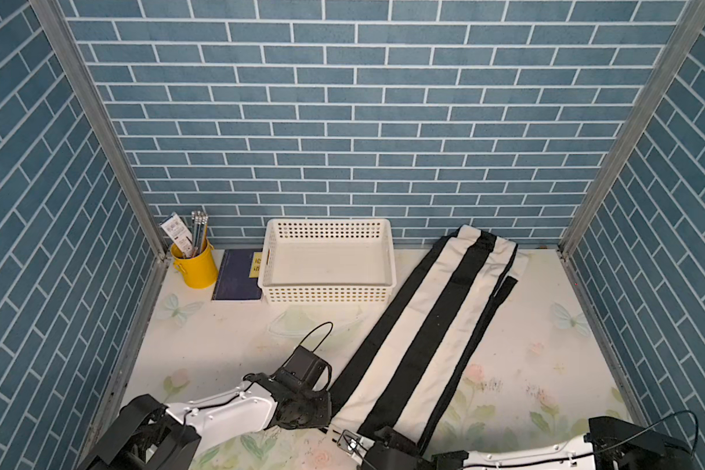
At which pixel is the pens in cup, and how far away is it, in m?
(199, 219), 1.044 m
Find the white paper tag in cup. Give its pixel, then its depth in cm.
(177, 230), 105.8 cm
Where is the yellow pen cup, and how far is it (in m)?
(200, 270), 1.084 m
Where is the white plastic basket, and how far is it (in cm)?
(305, 259), 120.0 cm
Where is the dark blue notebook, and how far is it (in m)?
(235, 281), 1.132 m
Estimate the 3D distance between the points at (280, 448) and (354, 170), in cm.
67.3
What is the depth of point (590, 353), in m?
1.02
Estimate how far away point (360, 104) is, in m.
0.94
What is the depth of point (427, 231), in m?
1.23
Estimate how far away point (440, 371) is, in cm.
96.6
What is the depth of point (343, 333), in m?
1.05
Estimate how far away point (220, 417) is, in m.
0.53
